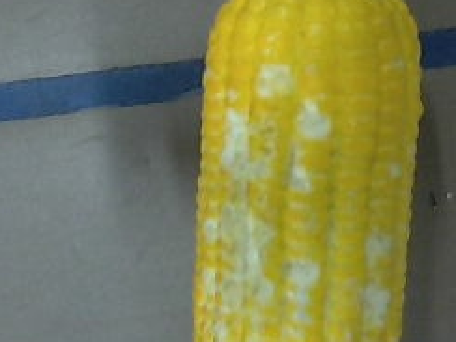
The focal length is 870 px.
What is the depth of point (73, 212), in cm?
22.9
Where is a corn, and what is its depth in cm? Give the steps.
Pixel: (313, 109)
Edges: (197, 239), (405, 250)
Apparent size = √((405 - 197)² + (250 - 239)²) = 208 px
Real size ≈ 4.6 cm
Distance = focal length · real size / apparent size = 870 · 4.6 / 208 = 19.2 cm
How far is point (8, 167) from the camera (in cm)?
22.8
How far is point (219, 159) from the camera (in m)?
0.189
